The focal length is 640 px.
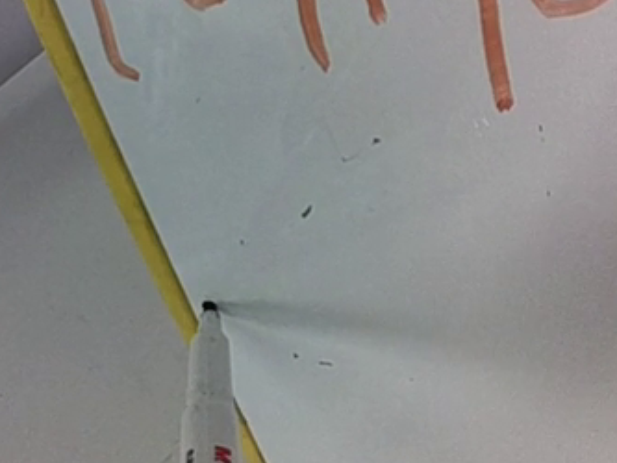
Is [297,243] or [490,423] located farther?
[490,423]

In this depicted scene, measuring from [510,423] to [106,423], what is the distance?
215 millimetres

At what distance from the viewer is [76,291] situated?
0.349 meters

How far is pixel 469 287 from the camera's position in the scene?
12.6 centimetres

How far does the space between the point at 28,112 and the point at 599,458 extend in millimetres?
448

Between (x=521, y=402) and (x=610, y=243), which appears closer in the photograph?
(x=610, y=243)

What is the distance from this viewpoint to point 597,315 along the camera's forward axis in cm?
12.7

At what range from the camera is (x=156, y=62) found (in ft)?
0.336

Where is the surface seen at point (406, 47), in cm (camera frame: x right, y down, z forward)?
(1.6, -2.8, 9.5)

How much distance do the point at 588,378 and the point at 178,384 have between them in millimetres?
211

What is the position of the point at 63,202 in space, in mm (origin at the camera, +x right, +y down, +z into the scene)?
(-158, -18, 392)

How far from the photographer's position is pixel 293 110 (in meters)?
0.105

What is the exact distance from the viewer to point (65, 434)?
0.985 ft

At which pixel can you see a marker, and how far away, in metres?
(208, 417), 0.104 metres

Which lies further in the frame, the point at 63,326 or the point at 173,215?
the point at 63,326

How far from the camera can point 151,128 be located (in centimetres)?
11.2

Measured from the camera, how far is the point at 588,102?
9.6cm

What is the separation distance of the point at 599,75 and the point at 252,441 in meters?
0.135
